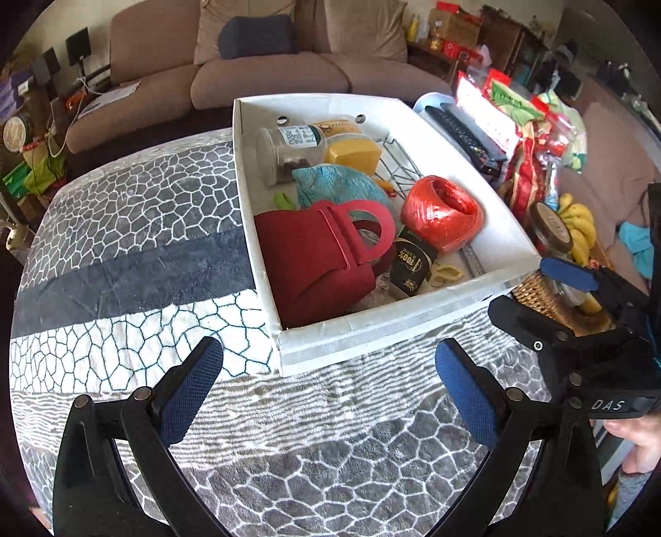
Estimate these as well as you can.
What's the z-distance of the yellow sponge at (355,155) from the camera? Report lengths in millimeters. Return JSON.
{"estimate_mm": 340}

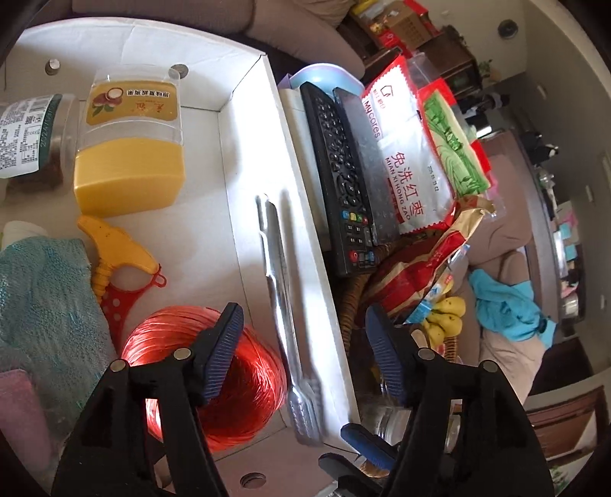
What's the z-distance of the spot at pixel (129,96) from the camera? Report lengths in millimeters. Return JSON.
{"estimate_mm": 115}

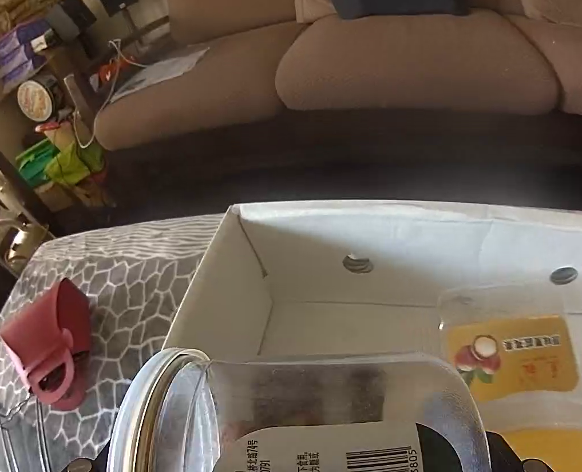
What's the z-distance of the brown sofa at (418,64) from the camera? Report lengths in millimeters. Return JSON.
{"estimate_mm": 636}

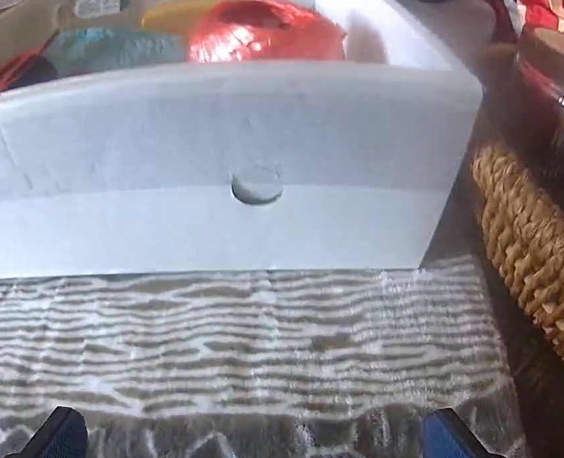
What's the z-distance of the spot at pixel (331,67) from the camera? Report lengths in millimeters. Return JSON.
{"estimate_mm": 126}

